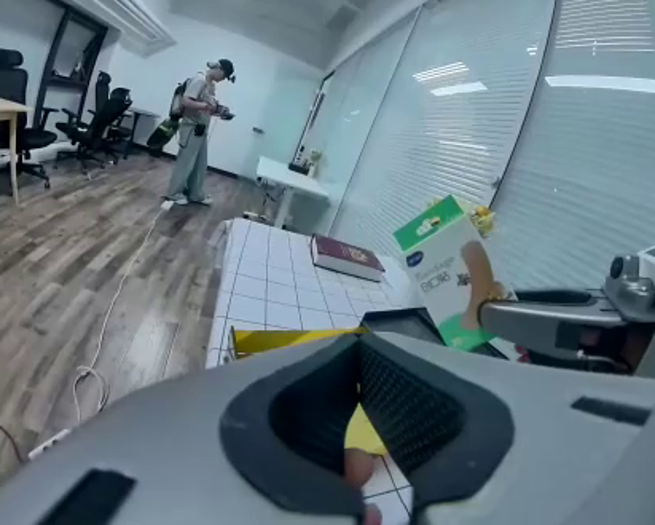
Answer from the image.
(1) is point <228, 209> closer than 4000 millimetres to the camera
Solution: Yes.
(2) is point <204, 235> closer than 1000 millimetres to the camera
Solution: No.
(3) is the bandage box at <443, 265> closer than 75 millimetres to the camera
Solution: No.
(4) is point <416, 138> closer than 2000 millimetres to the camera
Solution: Yes.
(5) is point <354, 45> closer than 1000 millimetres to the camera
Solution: No.
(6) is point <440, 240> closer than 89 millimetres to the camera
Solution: No.
